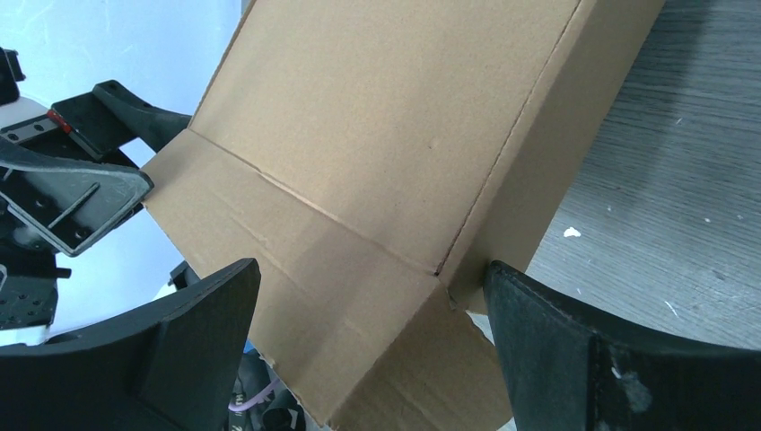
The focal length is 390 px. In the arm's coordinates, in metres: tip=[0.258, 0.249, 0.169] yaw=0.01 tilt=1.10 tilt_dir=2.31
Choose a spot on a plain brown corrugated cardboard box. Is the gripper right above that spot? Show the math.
Plain brown corrugated cardboard box: pixel (368, 166)
Going straight down, the gripper lands at: (367, 267)
Error right in the image ≈ -0.010 m
Error up in the image ≈ 0.038 m
Image right, in the arm's axes = (cos(yaw), sin(yaw)) = (cos(0.01), sin(0.01)) = (1.000, 0.010)
Image up, in the arm's axes = (-sin(yaw), cos(yaw)) = (-0.010, 1.000)
Move = error right × image right + error up × image up = -0.010 × (1.000, 0.010) + 0.038 × (-0.010, 1.000) = (-0.010, 0.038) m
Goal = tip + move = (0.258, 0.249) + (-0.010, 0.038) = (0.248, 0.287) m
Length of the move = √((-0.010)² + 0.038²) = 0.039 m
Lined up (within 0.02 m)? 0.039 ≥ 0.02, so no
